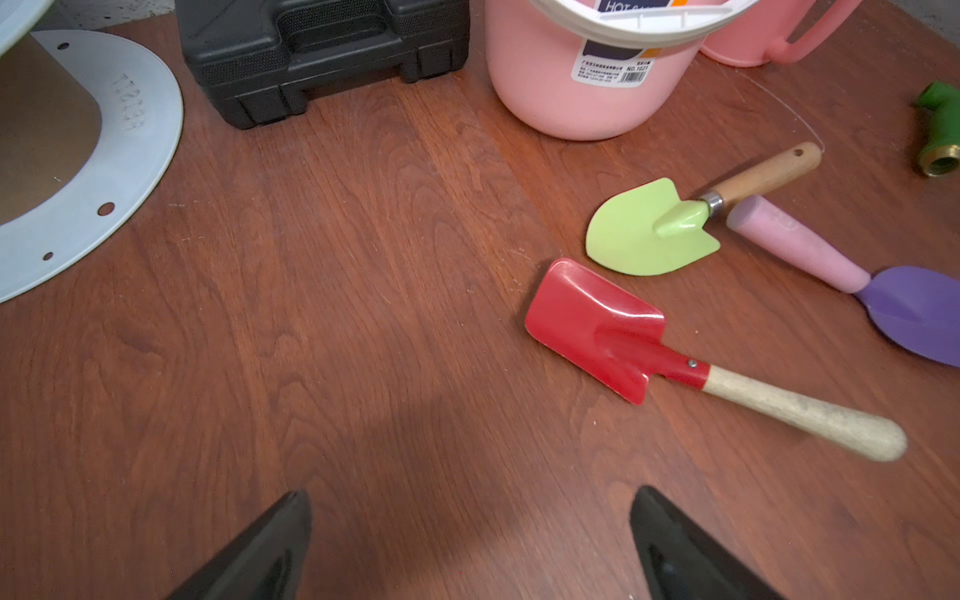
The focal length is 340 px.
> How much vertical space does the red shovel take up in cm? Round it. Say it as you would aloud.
Four centimetres.
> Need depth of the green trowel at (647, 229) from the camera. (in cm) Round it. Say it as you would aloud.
Twenty-seven centimetres.
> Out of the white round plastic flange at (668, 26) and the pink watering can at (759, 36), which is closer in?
The white round plastic flange.
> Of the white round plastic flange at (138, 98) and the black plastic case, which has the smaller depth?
The black plastic case.
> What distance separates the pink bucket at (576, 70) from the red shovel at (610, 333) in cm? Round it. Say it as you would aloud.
Eighteen centimetres.
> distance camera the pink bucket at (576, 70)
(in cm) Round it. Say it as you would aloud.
Twenty-four centimetres.
